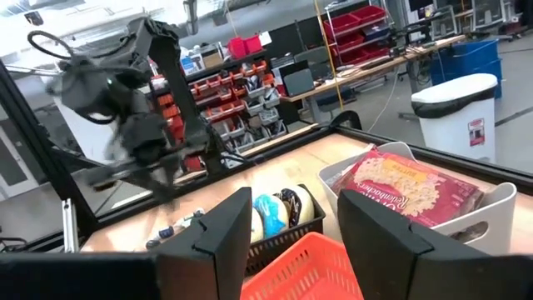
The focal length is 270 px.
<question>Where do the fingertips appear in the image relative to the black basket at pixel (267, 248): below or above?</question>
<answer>above</answer>
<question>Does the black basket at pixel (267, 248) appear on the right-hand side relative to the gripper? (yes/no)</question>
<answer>no</answer>
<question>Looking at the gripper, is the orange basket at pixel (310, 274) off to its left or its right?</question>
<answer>right</answer>
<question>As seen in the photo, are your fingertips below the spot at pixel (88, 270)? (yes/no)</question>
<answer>no</answer>
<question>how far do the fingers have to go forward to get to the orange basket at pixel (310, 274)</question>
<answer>0.130 meters</answer>
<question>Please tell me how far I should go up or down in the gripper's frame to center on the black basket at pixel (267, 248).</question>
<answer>0.171 meters down</answer>
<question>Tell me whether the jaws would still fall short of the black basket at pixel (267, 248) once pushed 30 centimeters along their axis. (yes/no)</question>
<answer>no</answer>
